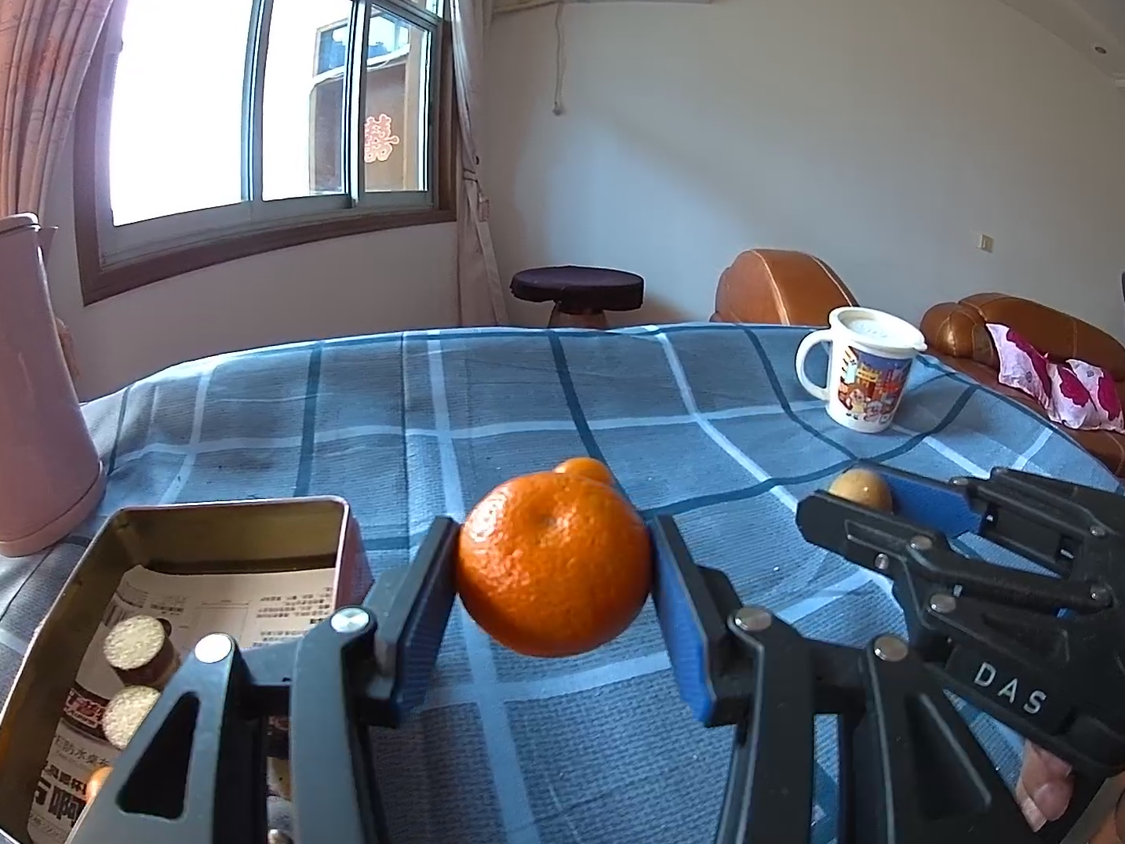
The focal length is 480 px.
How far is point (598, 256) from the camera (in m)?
2.429
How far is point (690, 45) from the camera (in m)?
1.844
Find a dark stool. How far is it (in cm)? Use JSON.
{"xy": [580, 292], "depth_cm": 200.4}
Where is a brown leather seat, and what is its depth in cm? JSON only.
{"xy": [955, 334], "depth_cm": 170.1}
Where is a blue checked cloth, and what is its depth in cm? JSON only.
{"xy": [537, 773], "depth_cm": 13.2}
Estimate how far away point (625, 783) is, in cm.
12.7
